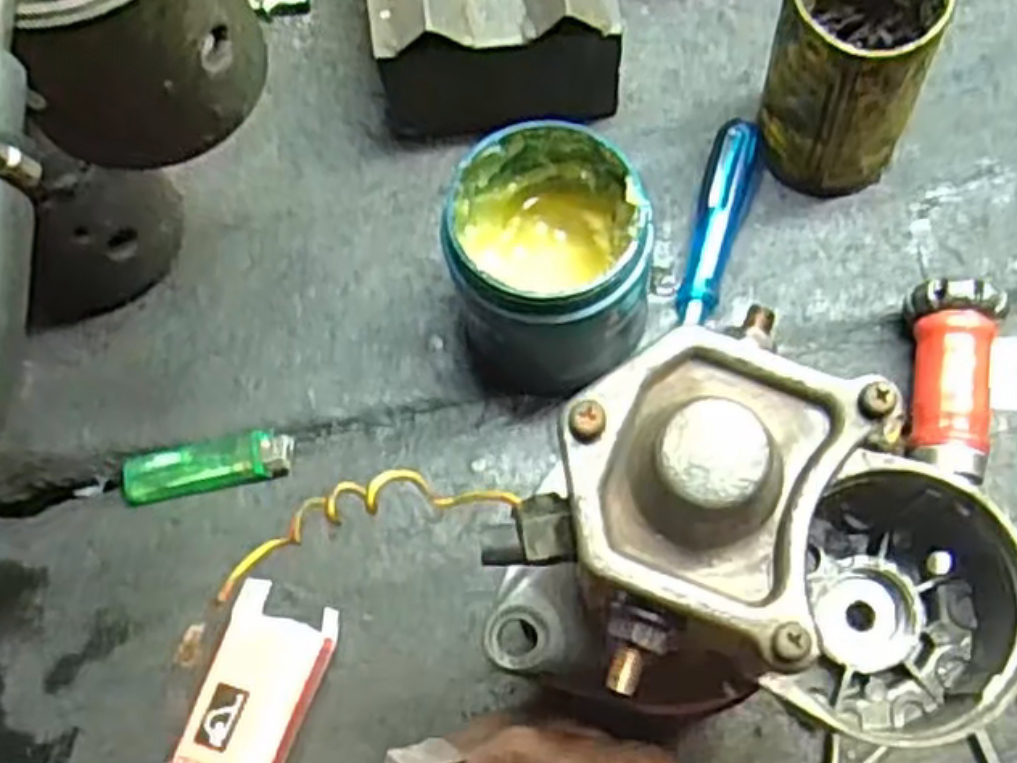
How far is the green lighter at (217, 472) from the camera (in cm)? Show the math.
Opposite edges: (120, 484), (294, 449)
True size ≈ 8.6 cm
Size in the image = √((294 − 120)² + (484 − 449)²) = 177 px
Focal length ≈ 1030 px
Depth = focal length × true size / size in the image = 1030 × 8.6 / 177 = 50.0 cm
